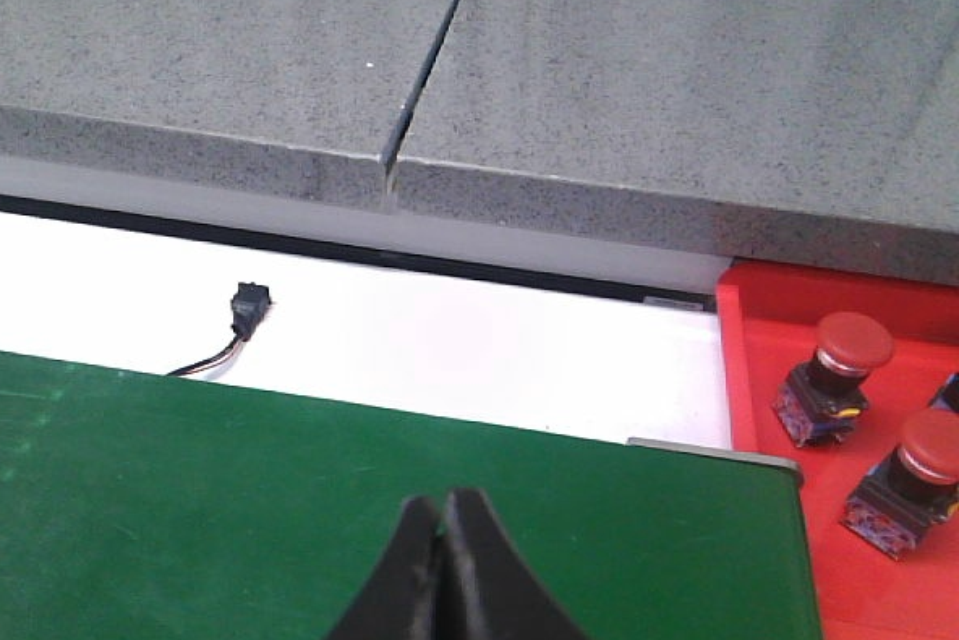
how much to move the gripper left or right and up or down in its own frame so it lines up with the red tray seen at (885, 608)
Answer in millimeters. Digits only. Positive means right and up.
[213, -188]
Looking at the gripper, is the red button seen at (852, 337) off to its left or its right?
right
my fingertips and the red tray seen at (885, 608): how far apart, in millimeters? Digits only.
361
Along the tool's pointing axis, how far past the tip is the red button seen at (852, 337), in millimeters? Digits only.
287
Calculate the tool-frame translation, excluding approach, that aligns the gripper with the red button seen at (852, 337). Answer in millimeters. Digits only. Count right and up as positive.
[207, -72]
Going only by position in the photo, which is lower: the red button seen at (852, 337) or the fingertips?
the fingertips
